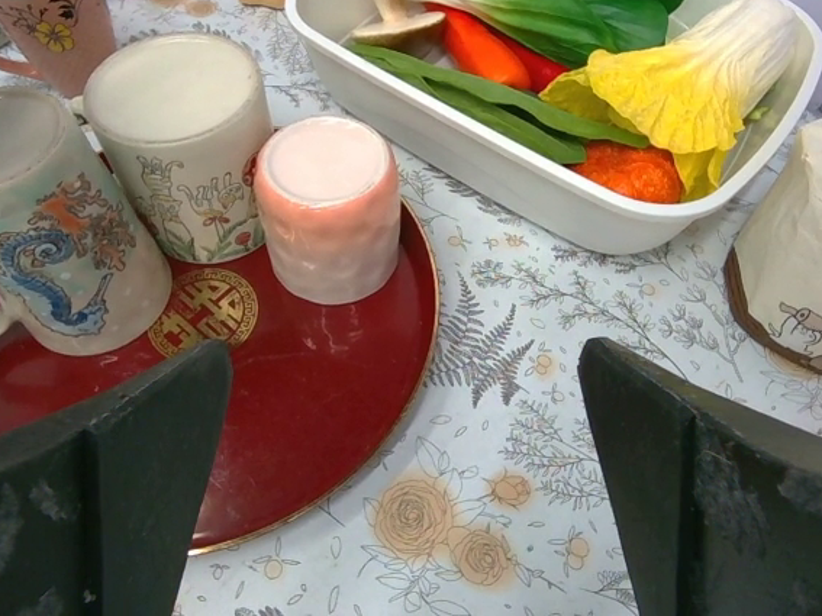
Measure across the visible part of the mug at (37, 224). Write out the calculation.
Real span ≈ 13.4 cm
Opposite edges: (35, 337), (40, 91)
Span in the image = √((40 - 35)² + (337 - 91)²) = 246 px
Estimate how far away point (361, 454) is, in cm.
35.2
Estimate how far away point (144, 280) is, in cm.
38.2
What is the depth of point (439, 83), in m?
0.445
